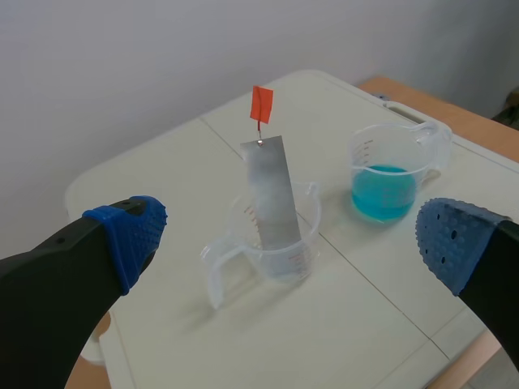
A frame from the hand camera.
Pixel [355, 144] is 7 cm above the table.
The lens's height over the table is 33 cm.
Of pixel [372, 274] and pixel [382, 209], pixel [382, 209] is higher.
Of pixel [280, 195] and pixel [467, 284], pixel [280, 195] is lower.
